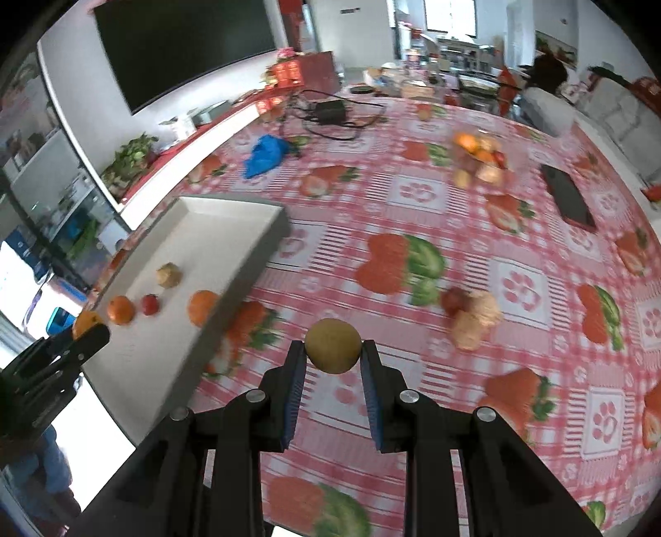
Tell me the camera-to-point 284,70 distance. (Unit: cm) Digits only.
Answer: 179.0
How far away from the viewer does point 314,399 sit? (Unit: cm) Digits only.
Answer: 18.0
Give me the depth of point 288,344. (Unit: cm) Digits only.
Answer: 20.8
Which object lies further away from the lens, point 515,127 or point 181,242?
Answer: point 515,127
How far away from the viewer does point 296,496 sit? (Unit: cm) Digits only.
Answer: 13.5
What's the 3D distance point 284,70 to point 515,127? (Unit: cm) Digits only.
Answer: 234.4
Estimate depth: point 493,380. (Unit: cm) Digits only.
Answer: 16.3
